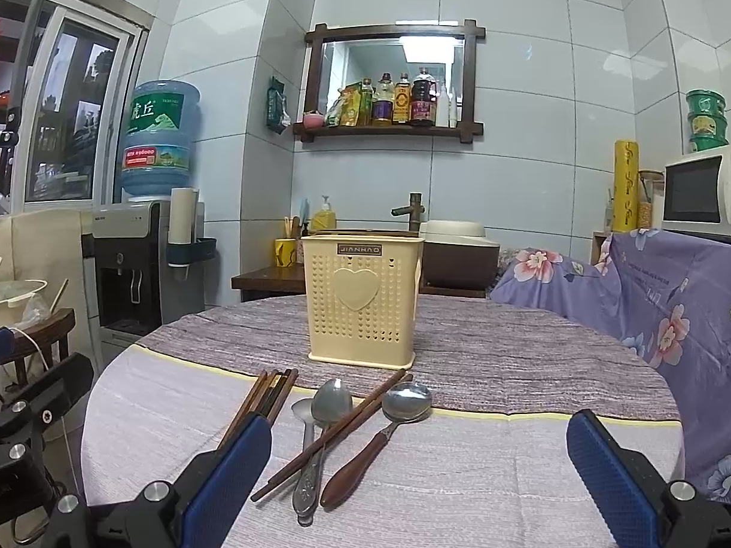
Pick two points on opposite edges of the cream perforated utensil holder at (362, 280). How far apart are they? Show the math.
Real size: about 13.4 cm
Opposite edges: (306, 295), (416, 304)
Size in the image = sqrt((416 - 306)^2 + (304 - 295)^2) = 110 px
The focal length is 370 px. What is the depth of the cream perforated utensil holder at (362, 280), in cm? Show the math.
Distance from the camera = focal length * real size / size in the image = 370 * 13.4 / 110 = 45.1 cm
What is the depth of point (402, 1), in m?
1.220
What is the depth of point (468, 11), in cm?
121.0
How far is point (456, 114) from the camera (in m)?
1.309
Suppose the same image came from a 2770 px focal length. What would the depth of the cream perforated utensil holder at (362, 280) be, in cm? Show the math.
Distance from the camera = focal length * real size / size in the image = 2770 * 13.4 / 110 = 337.4 cm
